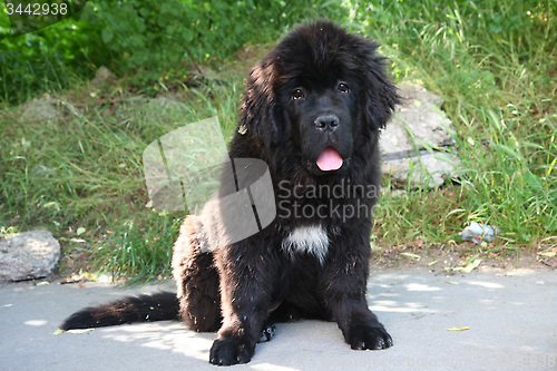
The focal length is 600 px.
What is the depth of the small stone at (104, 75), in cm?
591.8
